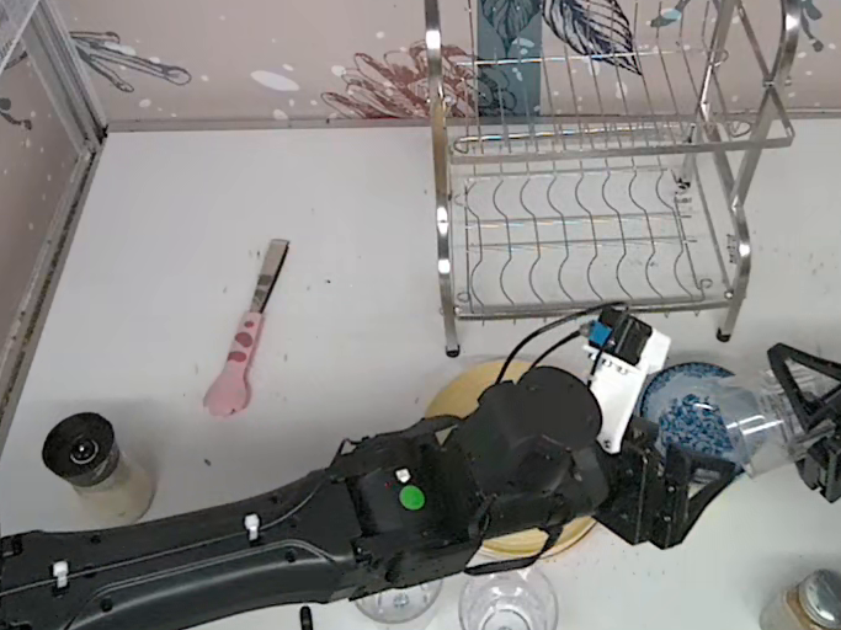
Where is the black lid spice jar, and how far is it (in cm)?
(81, 448), 81.2 cm
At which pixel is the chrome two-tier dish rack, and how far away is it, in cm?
(602, 163), 111.9 cm
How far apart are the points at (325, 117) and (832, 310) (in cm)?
71.4
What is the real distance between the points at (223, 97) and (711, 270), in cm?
70.0
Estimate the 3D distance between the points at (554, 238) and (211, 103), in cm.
54.0
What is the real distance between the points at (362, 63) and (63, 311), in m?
0.487
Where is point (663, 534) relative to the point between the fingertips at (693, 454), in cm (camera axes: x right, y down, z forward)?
-4.1, 3.0, -8.3
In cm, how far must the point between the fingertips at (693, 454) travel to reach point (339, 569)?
30.9
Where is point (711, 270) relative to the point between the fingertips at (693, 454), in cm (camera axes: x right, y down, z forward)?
9.9, -11.5, 32.2
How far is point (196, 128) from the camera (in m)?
1.262
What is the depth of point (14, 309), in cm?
110.1
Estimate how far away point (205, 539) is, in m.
0.468
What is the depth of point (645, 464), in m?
0.586
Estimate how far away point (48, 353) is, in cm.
102.1
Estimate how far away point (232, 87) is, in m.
1.239
